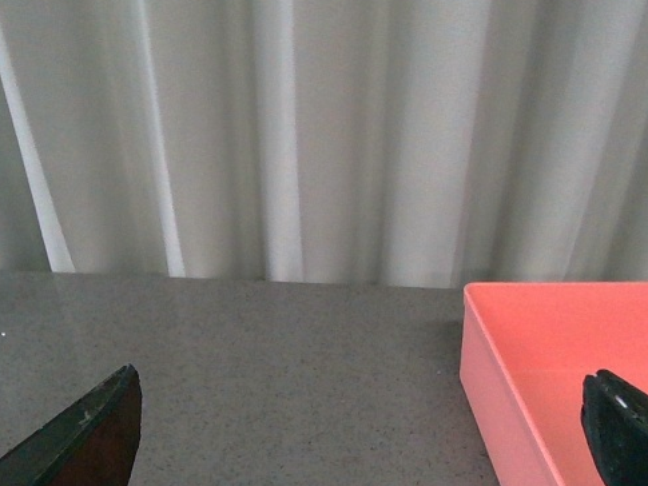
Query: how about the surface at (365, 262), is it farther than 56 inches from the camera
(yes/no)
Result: no
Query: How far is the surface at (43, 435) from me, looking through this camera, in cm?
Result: That's 7.6 centimeters.
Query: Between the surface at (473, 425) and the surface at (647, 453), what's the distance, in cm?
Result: Straight line: 42.5 centimeters.
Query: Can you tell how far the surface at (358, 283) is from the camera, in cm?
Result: Estimated at 73.4 centimeters.
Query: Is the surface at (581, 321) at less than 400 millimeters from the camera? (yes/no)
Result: no
